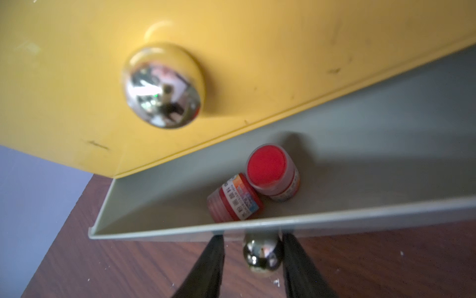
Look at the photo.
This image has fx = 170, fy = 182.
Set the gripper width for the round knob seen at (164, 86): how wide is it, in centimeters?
That'd be about 2.1 cm.

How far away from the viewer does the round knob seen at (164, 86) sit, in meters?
Roughly 0.044 m from the viewpoint.

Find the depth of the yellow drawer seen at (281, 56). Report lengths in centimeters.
I'd estimate 4.8 cm.

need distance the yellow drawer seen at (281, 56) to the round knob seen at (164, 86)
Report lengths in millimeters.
It comes to 34 mm.

